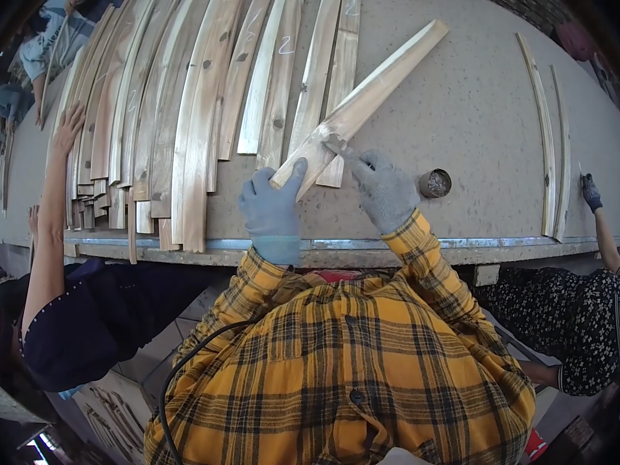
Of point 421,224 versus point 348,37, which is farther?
point 348,37

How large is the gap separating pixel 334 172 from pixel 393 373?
36.9 centimetres

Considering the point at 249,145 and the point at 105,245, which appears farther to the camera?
the point at 105,245

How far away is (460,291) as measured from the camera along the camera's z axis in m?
0.305

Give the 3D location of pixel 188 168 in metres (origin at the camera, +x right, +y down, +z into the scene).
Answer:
(-0.251, -0.133, 0.439)

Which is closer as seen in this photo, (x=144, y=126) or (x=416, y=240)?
(x=416, y=240)

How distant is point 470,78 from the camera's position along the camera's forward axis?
40.9cm

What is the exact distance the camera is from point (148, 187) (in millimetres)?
423

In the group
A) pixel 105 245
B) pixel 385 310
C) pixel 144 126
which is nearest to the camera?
pixel 385 310

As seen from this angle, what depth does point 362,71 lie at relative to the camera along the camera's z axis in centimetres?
43.7

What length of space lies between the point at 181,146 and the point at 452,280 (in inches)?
22.31

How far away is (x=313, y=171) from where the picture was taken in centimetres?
33.1

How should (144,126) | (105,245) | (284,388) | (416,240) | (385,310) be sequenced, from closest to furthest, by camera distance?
1. (284,388)
2. (385,310)
3. (416,240)
4. (144,126)
5. (105,245)

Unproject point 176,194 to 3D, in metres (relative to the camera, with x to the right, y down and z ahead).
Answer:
(-0.283, -0.082, 0.444)

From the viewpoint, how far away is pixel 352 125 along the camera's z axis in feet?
1.108

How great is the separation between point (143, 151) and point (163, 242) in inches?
8.49

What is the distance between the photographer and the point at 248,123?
0.458 metres

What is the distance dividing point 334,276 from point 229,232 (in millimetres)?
244

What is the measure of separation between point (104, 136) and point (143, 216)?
0.768ft

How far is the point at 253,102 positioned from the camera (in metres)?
0.450

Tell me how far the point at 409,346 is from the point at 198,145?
0.497 meters

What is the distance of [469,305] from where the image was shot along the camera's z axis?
0.303 m

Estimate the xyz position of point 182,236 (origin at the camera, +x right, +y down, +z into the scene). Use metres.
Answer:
(-0.271, 0.009, 0.456)
